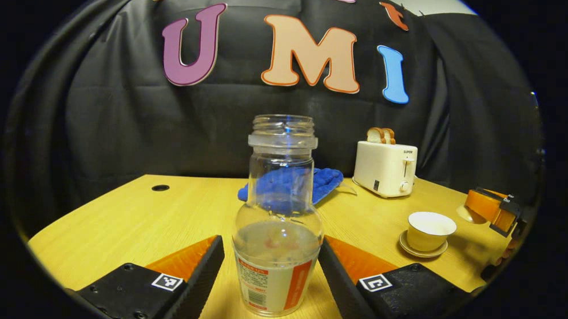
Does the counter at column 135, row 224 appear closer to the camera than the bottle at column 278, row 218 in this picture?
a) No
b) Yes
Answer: a) No
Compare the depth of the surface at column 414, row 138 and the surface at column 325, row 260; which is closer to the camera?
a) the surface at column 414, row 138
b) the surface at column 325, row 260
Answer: b) the surface at column 325, row 260
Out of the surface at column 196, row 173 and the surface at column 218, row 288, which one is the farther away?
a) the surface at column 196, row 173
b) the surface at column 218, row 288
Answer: a) the surface at column 196, row 173
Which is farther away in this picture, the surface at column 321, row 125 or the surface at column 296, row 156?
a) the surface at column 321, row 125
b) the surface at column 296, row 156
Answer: a) the surface at column 321, row 125
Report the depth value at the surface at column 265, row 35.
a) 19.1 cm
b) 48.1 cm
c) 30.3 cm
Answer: b) 48.1 cm
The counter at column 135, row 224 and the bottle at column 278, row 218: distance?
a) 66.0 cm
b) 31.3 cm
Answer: b) 31.3 cm
